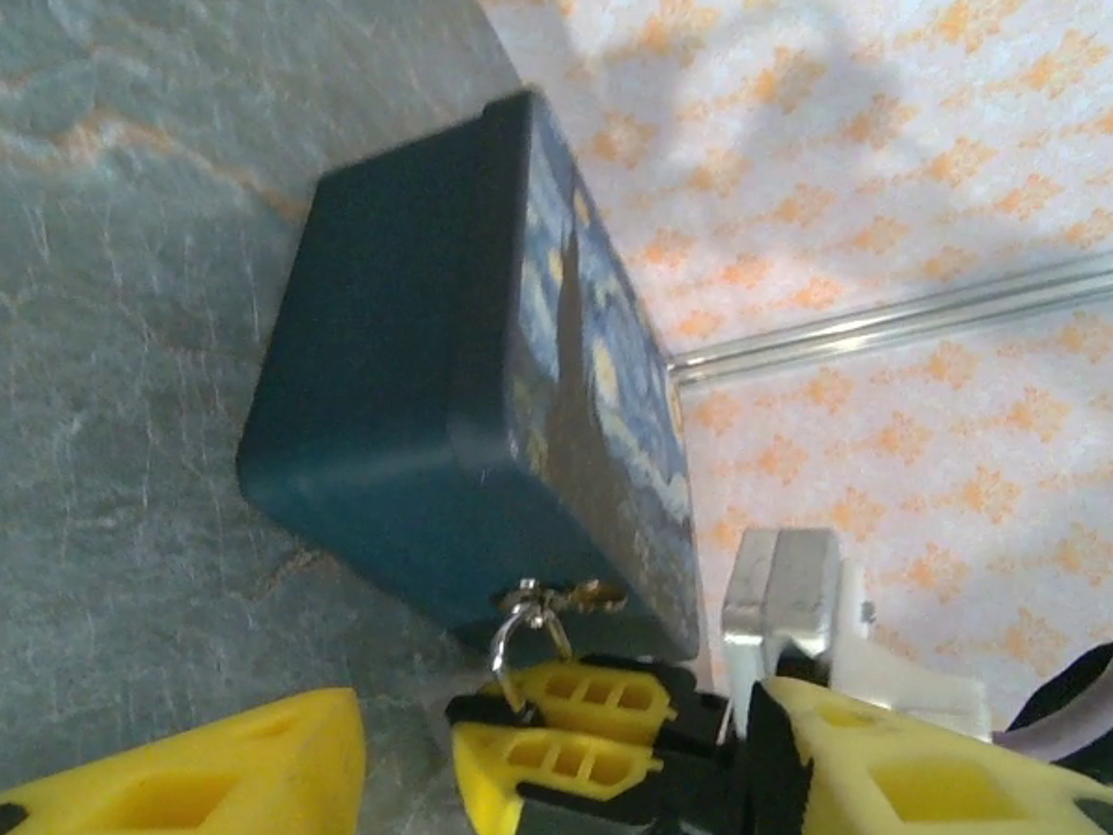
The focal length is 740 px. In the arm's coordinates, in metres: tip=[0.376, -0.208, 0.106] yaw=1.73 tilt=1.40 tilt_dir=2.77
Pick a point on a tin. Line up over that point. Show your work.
Tin: at (433, 353)
Going straight down, the gripper lands at: (35, 764)
Error right in the image ≈ 0.017 m
Error up in the image ≈ 0.084 m
Image right, in the arm's axes = (cos(yaw), sin(yaw)) = (cos(1.73), sin(1.73)) = (-0.159, 0.987)
Image up, in the arm's axes = (-sin(yaw), cos(yaw)) = (-0.987, -0.159)
Move = error right · image right + error up · image up = 0.017 · (-0.159, 0.987) + 0.084 · (-0.987, -0.159) = (-0.086, 0.003) m
Target = tip + move = (0.376, -0.208) + (-0.086, 0.003) = (0.290, -0.205) m
Distance to move = √((-0.086)² + 0.003²) = 0.086 m
Lined up before the move (within 0.02 m)? 0.086 ≥ 0.02, so no
